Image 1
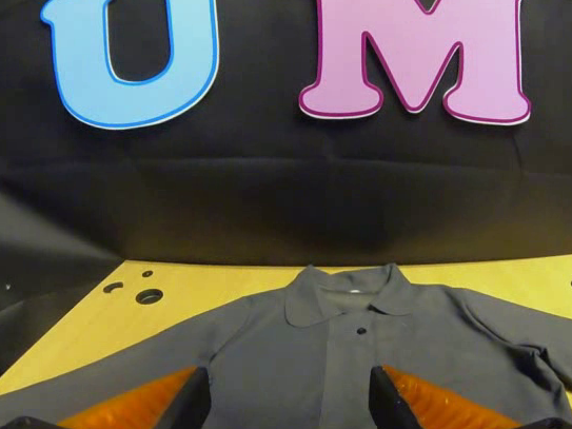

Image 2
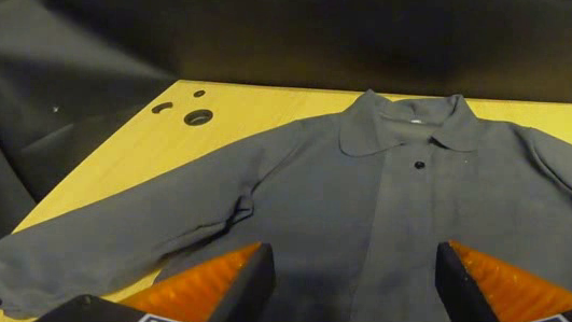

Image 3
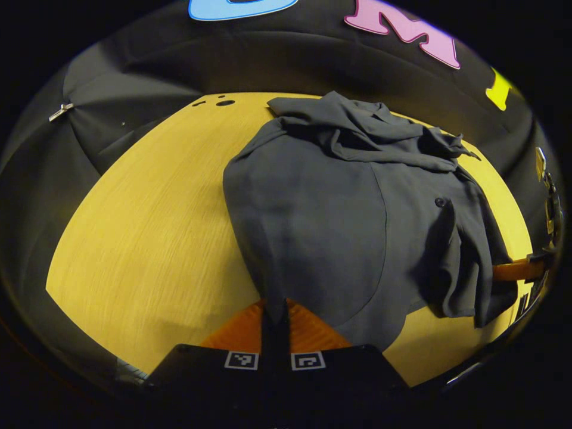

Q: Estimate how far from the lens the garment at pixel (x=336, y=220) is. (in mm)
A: 176 mm.
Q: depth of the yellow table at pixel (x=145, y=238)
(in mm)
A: 165 mm.
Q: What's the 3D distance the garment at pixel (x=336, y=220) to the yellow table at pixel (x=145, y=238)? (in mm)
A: 199 mm.
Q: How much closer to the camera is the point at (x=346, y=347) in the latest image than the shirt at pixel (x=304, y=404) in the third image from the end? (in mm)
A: 258 mm.
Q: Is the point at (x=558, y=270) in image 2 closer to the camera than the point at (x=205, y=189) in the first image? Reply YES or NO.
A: YES.
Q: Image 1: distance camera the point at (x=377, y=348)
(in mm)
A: 405 mm.
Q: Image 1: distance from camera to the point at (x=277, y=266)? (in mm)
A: 652 mm.
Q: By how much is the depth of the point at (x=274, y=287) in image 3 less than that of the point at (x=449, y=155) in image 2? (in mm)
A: 296 mm.
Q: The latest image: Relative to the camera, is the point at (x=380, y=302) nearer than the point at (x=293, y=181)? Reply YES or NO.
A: YES.
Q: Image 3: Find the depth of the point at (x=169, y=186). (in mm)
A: 216 mm.
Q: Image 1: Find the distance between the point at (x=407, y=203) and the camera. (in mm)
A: 525 mm.
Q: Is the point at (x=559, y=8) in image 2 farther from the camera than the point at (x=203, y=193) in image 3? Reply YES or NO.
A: YES.
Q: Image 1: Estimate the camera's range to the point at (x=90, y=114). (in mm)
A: 471 mm.
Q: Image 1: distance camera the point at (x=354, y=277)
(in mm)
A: 573 mm.
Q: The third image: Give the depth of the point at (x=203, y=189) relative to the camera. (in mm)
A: 213 mm.
